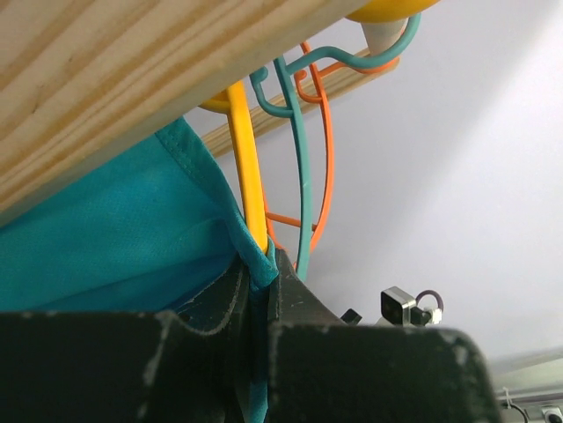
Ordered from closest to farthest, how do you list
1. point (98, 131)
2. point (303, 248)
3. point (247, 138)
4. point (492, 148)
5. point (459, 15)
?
point (98, 131) → point (247, 138) → point (303, 248) → point (459, 15) → point (492, 148)

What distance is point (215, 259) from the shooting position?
0.485 feet

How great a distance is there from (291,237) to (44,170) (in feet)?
2.497

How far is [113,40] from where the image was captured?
0.071 meters

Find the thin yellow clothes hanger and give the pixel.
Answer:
(245, 172)

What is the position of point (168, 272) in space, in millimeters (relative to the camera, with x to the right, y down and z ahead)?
(-49, 26, 151)

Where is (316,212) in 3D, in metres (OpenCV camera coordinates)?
(0.084, -0.002, 0.807)

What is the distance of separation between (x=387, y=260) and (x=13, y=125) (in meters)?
0.799

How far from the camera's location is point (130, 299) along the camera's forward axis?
0.155 metres

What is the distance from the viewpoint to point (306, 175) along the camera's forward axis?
0.711ft

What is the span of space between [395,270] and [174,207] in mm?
752

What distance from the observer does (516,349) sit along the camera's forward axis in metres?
0.799

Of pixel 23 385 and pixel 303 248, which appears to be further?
pixel 303 248

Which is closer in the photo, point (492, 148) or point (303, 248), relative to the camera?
point (303, 248)

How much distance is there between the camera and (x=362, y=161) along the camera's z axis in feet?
2.469

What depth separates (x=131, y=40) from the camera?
0.070 metres

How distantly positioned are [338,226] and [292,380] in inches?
31.08

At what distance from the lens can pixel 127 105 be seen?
76 mm
